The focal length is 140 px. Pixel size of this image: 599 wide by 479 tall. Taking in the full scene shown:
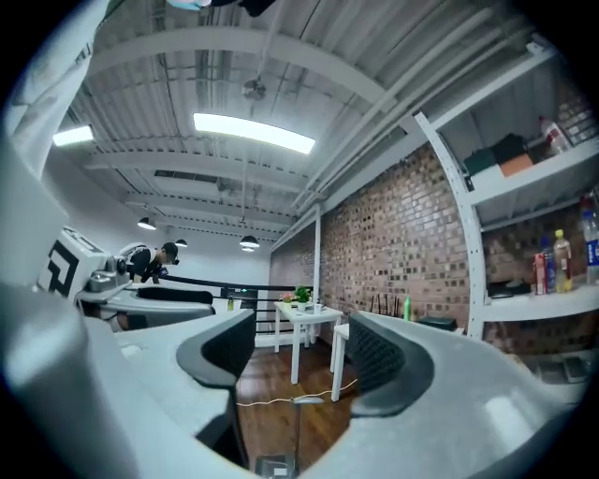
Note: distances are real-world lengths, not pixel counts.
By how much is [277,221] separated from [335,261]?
2.423m

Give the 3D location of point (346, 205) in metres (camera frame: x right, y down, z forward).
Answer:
(0.691, -0.545, 2.064)

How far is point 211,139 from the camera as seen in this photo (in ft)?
5.209

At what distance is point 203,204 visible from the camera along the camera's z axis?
3306mm

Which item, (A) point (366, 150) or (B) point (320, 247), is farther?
(B) point (320, 247)

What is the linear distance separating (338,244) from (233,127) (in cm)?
196.9

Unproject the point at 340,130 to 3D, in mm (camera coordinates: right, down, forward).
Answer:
(508, -1447, 1542)

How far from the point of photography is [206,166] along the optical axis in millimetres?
1863

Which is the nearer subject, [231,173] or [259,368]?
[259,368]

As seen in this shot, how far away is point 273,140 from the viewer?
118.0cm

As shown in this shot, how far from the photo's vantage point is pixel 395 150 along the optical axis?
4.169 feet

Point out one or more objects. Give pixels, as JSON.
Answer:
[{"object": "grey pan", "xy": [271, 464]}, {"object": "thin handle", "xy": [297, 431]}]

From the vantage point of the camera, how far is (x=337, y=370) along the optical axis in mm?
901

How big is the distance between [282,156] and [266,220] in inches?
83.36

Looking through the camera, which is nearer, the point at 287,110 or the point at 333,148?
the point at 287,110

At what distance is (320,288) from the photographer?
7.931 ft

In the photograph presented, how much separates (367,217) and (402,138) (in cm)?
101.7

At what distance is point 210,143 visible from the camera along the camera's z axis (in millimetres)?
1677
